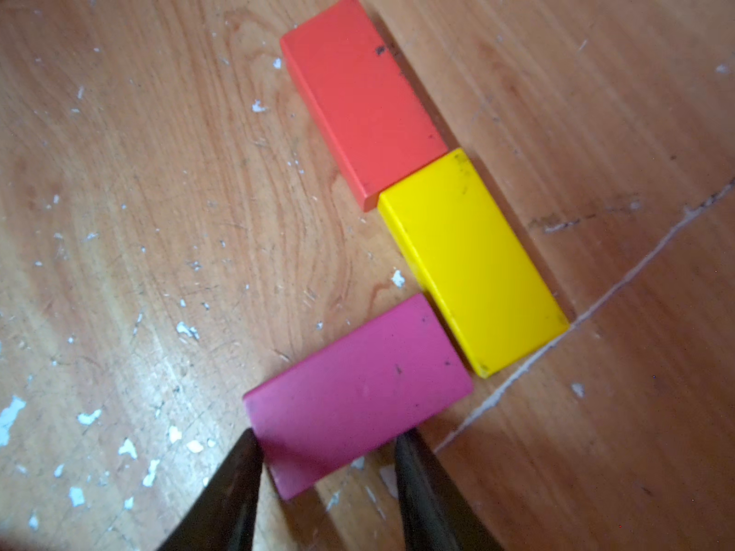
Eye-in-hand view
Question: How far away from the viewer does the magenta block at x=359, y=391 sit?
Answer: Roughly 90 millimetres.

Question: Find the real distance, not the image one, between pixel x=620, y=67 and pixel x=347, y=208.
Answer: Roughly 110 millimetres.

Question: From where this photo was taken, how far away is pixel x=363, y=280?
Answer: Roughly 110 millimetres.

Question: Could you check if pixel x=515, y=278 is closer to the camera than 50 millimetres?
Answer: No.

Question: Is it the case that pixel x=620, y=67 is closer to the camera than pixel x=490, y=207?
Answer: No.

